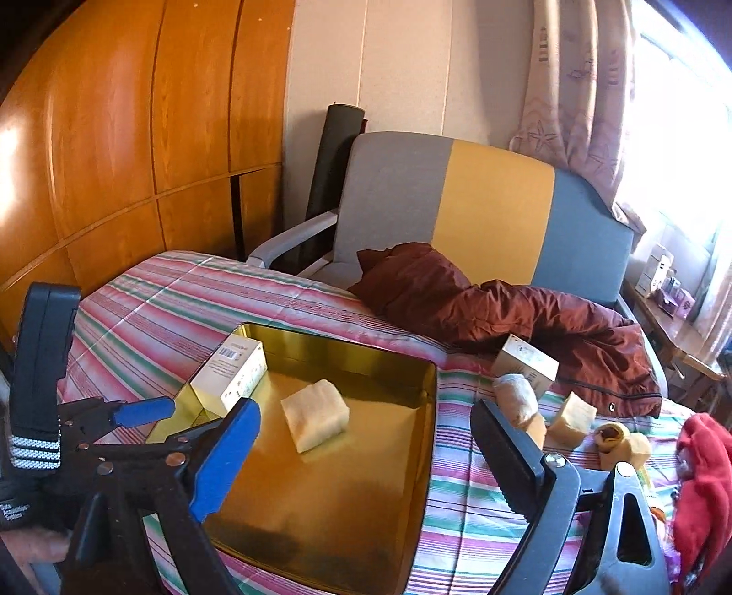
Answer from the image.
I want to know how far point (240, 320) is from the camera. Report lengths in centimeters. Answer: 46.6
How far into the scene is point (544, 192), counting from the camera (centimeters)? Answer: 73.1
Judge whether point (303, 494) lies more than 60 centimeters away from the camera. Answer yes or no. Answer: No.
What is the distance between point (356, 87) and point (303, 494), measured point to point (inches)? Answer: 56.8
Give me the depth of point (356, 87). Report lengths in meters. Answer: 0.965
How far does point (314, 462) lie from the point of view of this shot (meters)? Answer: 0.275
